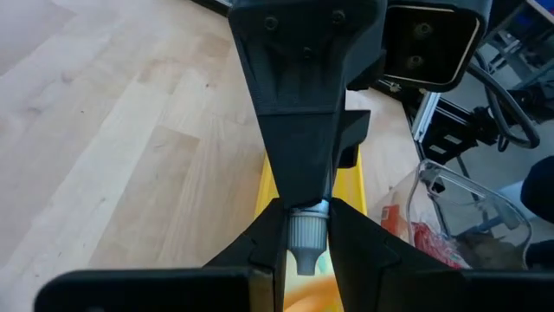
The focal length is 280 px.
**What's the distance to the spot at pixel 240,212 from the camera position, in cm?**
The spot at pixel 240,212 appears at a camera distance of 29.2 cm.

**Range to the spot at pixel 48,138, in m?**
The range from the camera to the spot at pixel 48,138 is 0.250 m.

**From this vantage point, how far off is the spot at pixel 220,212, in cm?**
In camera coordinates, the spot at pixel 220,212 has a depth of 28.2 cm.

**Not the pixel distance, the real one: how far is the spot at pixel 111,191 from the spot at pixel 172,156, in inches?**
distance from the spot at pixel 111,191 to the spot at pixel 172,156 is roughly 2.6 in

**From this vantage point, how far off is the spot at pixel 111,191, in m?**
The camera sees the spot at pixel 111,191 at a depth of 0.248 m.

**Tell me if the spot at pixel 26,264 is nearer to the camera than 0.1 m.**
Nope.

